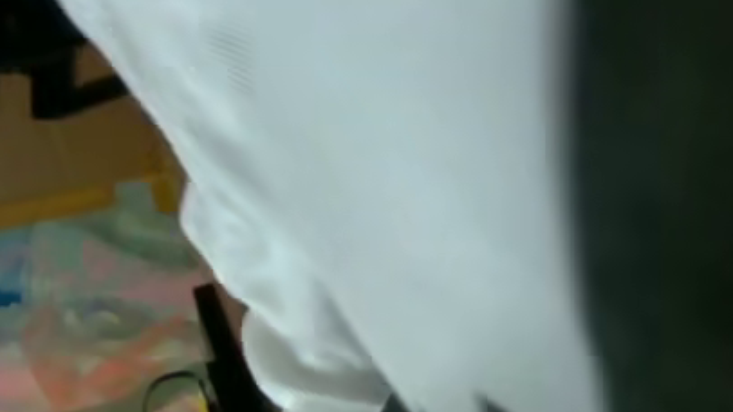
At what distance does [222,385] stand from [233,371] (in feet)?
0.055

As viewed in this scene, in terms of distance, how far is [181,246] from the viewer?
1.049 meters

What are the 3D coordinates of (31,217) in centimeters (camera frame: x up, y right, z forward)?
(-1.8, -49.4, 91.8)

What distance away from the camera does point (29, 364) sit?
1.047 m

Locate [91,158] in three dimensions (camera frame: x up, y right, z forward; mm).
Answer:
(70, -403, 907)

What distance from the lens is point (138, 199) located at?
97.4cm

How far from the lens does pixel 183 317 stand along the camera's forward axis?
3.719 ft

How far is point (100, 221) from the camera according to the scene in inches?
38.19

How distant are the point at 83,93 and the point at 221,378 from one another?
292 millimetres

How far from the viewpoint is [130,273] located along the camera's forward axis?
1042 mm

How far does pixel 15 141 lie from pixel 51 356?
410 mm

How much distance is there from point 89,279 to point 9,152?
25.5 cm

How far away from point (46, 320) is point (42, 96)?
84.6 cm

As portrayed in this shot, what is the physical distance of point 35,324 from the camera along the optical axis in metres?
1.014

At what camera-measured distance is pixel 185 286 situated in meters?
1.098

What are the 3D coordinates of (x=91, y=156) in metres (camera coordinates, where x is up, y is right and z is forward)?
(0.073, -0.402, 0.905)

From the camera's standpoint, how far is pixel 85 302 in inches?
40.76
